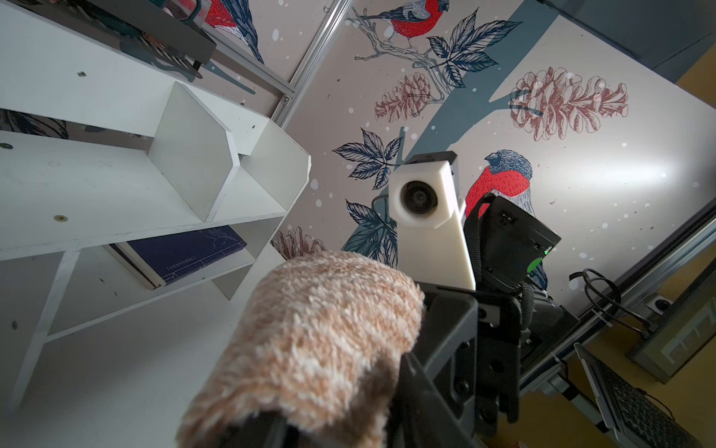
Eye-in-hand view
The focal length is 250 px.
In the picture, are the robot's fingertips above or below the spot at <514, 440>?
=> above
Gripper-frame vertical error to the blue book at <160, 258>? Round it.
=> 5 inches down
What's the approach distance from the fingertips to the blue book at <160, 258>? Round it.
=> about 10 inches
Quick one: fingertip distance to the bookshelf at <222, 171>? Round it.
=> about 11 inches
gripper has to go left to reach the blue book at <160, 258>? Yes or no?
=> yes
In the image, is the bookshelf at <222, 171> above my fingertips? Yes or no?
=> yes
